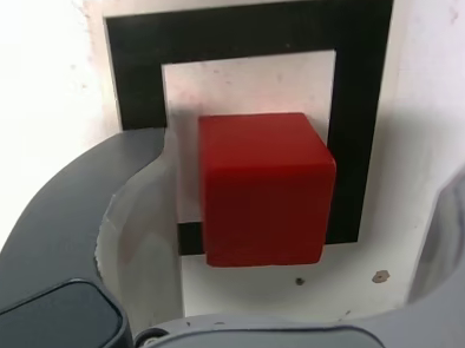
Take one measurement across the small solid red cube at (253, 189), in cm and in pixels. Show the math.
True span ≈ 4.0 cm
Edge pixels: (201, 192), (332, 187)
Apparent span = √((332 − 201)² + (192 − 187)²) = 131 px
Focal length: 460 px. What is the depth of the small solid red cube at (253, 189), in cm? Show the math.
Depth = focal length × true span ÷ apparent span = 460 × 4.0 ÷ 131 = 14.0 cm
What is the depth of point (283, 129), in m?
0.161
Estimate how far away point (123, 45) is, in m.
0.161
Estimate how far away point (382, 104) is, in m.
0.173
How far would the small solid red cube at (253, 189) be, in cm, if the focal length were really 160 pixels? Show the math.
Depth = focal length × true span ÷ apparent span = 160 × 4.0 ÷ 131 = 4.9 cm
